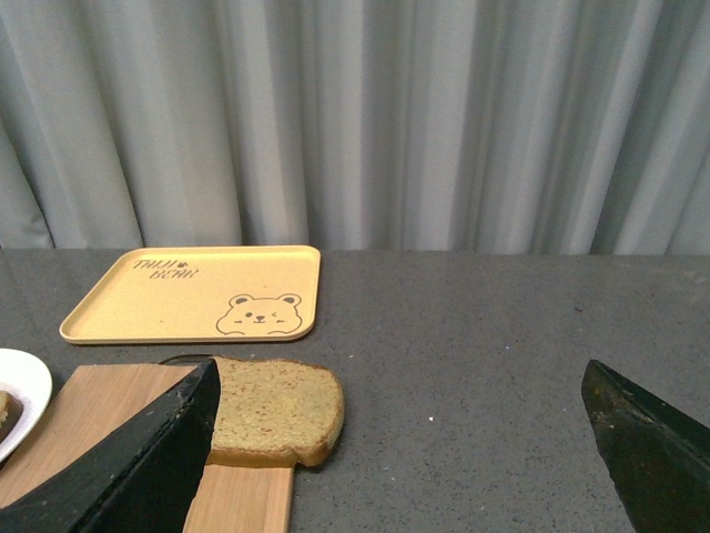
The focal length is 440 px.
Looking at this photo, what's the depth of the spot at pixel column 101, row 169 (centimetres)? I'd say 66.2 centimetres.
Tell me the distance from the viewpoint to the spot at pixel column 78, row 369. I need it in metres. Approximately 0.472 metres.
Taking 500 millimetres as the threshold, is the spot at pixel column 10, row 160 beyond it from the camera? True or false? true
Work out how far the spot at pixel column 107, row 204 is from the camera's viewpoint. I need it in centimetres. Depth: 69.6 centimetres.
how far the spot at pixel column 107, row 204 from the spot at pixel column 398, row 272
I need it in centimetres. It's about 47.3 centimetres.
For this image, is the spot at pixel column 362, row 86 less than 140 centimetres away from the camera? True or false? true
